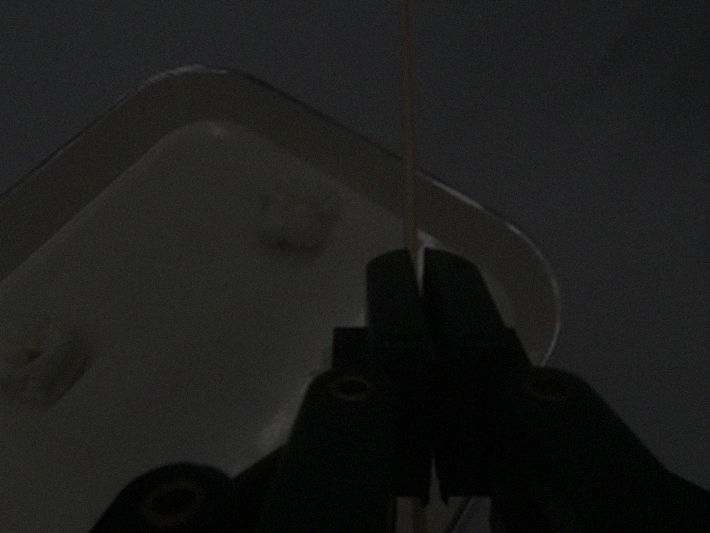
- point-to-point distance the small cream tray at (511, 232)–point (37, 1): 21 centimetres
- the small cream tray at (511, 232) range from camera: 16 centimetres
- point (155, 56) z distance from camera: 21 centimetres
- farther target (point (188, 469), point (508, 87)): Point (508, 87)
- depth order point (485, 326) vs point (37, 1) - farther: Point (37, 1)
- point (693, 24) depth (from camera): 22 centimetres
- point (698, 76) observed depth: 21 centimetres
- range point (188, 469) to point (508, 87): 19 centimetres
